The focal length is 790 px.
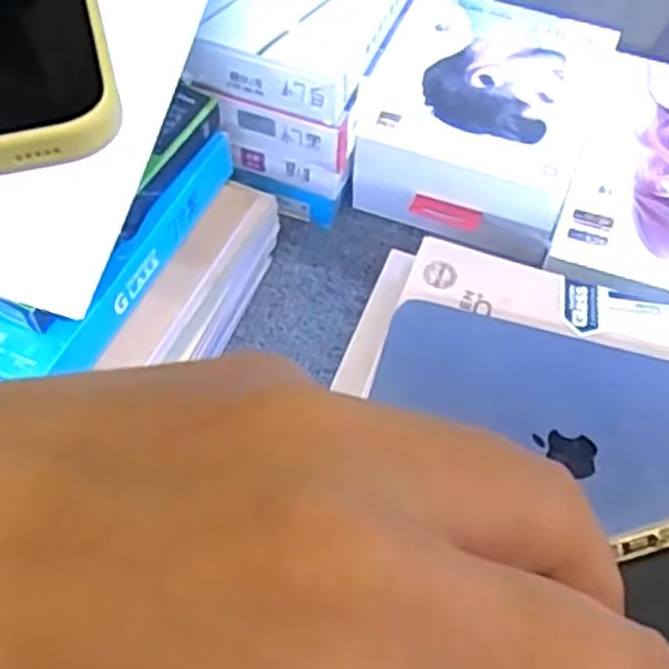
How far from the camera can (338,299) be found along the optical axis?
0.52m

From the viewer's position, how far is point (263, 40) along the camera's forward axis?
1.511 feet

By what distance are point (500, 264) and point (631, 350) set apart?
8.3 cm

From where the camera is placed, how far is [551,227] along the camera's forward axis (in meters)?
0.49

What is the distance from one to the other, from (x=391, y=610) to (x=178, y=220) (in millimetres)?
411

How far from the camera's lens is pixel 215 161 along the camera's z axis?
475mm

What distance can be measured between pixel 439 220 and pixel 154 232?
188 millimetres

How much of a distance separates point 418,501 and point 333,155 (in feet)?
1.37

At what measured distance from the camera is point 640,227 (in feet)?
1.58

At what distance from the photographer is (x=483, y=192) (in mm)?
503

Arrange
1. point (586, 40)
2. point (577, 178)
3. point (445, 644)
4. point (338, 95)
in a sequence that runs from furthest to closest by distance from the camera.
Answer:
point (586, 40), point (577, 178), point (338, 95), point (445, 644)

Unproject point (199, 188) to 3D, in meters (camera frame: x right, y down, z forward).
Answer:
(-0.079, -0.086, 0.466)

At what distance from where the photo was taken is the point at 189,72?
463 millimetres

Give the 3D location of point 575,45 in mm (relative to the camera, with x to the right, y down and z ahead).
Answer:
(167, -200, 547)

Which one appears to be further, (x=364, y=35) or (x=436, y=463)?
(x=364, y=35)

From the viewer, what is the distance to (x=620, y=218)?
486 millimetres

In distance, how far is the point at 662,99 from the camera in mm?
540

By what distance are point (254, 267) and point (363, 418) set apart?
1.378 feet

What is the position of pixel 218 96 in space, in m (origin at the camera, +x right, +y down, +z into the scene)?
(-0.070, -0.142, 0.474)

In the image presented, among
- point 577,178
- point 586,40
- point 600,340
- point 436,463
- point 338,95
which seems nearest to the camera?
point 436,463

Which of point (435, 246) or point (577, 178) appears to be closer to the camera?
point (435, 246)

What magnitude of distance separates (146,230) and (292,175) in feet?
0.40

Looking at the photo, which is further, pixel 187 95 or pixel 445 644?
pixel 187 95
